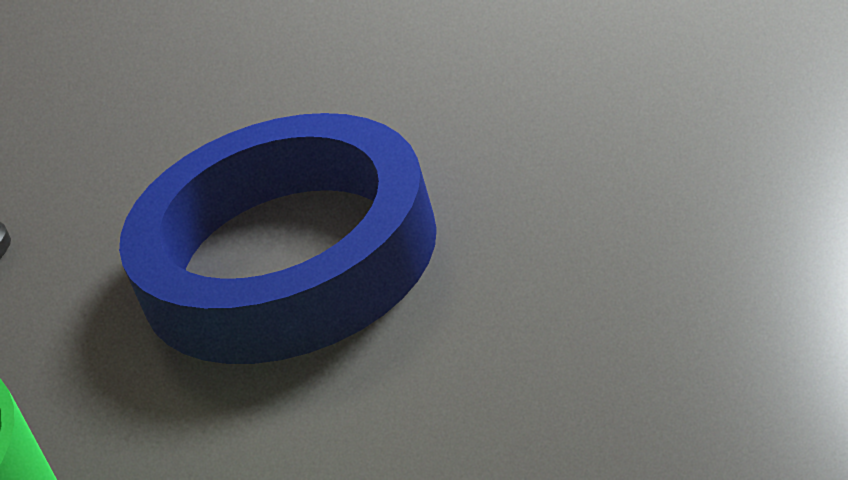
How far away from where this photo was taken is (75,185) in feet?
2.044

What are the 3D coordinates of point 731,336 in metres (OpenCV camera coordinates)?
(0.090, 0.028, 0.473)

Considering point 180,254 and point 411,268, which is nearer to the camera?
point 411,268

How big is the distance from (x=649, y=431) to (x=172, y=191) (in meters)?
0.198

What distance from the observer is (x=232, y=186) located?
0.575 metres

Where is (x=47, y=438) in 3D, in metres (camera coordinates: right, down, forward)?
(-0.119, 0.063, 0.509)

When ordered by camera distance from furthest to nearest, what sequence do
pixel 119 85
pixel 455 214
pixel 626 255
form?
pixel 119 85, pixel 455 214, pixel 626 255

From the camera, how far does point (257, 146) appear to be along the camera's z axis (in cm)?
57.0

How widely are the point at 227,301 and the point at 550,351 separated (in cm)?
10.2

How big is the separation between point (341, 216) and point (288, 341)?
0.072 meters

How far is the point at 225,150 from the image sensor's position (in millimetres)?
572

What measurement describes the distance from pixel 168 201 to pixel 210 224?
0.024m

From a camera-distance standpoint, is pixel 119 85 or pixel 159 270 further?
pixel 119 85

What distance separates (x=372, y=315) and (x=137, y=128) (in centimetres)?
17.7

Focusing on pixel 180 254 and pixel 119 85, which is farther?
pixel 119 85

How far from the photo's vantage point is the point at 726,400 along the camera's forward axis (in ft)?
1.487

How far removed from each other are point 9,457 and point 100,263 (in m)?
0.233

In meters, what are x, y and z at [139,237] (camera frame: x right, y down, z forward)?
(-0.095, -0.001, 0.542)

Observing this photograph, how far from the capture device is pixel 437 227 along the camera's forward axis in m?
0.548

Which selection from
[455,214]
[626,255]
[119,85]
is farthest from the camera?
[119,85]

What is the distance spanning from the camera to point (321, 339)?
0.510m

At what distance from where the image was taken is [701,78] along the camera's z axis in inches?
22.86

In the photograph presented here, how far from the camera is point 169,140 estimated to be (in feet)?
2.076
